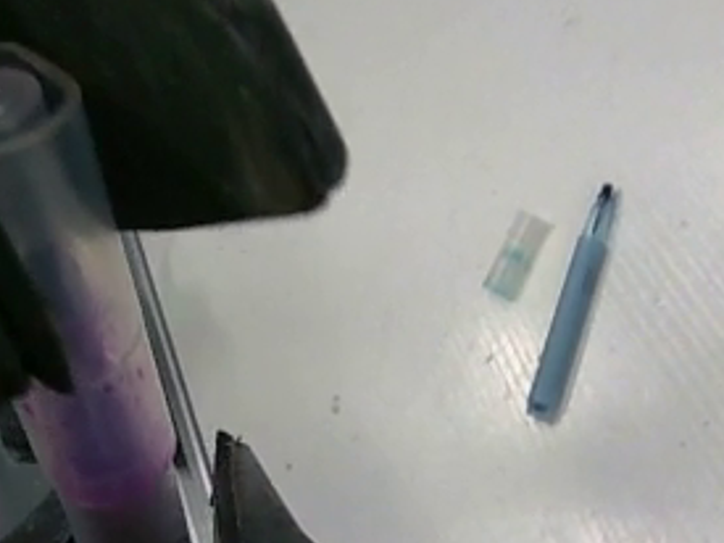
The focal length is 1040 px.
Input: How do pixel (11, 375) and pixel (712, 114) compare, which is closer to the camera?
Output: pixel (11, 375)
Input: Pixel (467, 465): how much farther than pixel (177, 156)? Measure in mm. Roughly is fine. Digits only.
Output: 405
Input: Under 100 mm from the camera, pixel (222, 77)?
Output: Yes.
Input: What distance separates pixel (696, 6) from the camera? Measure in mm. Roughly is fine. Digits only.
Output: 482
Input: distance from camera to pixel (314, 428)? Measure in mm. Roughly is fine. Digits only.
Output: 525
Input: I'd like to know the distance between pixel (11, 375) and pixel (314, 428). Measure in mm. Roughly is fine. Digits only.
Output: 476
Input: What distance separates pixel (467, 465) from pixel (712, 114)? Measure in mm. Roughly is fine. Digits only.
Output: 181
